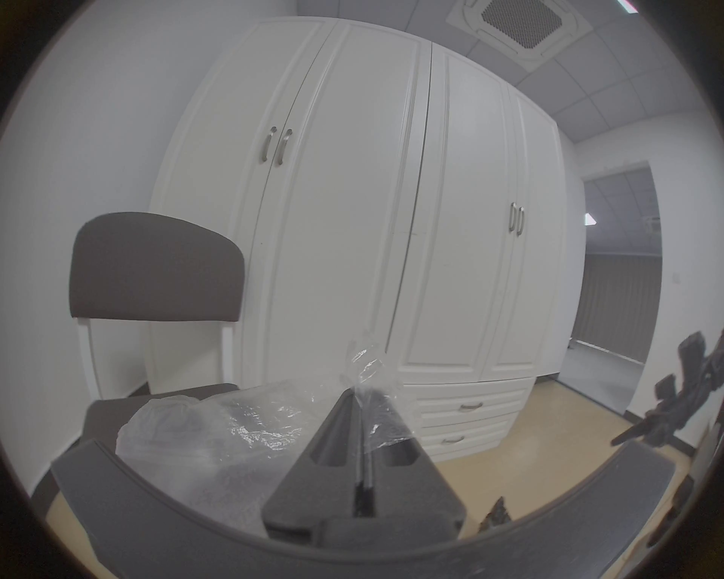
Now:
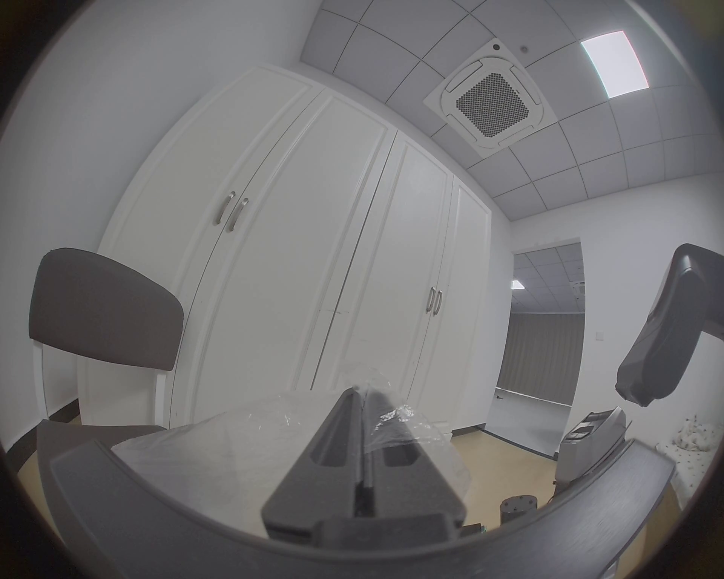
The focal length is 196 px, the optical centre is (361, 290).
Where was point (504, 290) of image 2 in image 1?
[578, 222]
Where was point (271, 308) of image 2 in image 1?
[339, 237]
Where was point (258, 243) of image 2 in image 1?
[313, 171]
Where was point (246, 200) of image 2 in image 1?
[289, 133]
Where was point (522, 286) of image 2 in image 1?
[593, 221]
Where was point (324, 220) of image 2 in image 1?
[380, 136]
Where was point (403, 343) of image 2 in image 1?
[488, 268]
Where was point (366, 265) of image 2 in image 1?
[437, 179]
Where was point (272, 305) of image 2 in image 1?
[340, 234]
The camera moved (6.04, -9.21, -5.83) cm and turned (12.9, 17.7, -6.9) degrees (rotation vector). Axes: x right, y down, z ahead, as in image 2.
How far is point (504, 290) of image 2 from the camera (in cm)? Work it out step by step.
Match in image 1: (578, 222)
Lens distortion: too large to triangulate
Depth ~ 217.2 cm
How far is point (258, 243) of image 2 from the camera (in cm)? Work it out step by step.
Match in image 1: (313, 171)
Lens distortion: too large to triangulate
Depth ~ 51.4 cm
